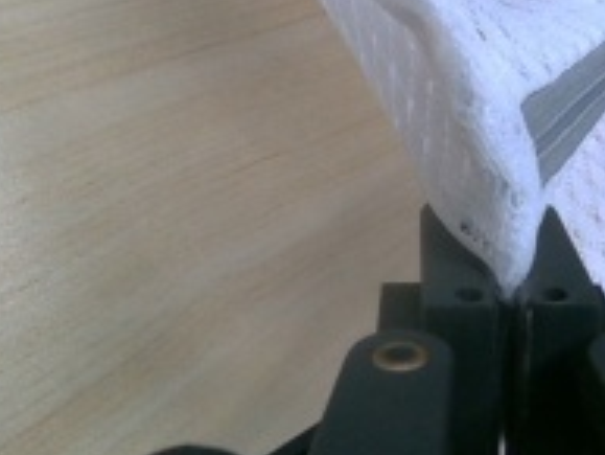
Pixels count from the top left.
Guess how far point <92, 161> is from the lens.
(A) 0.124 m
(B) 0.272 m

A

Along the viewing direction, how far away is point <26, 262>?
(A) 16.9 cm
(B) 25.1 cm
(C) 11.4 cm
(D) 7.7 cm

C

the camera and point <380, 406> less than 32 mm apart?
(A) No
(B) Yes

A

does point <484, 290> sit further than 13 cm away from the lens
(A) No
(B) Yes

A

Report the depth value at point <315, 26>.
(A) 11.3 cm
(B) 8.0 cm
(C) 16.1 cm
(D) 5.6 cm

C

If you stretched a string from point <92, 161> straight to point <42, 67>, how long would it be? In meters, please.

0.018 m

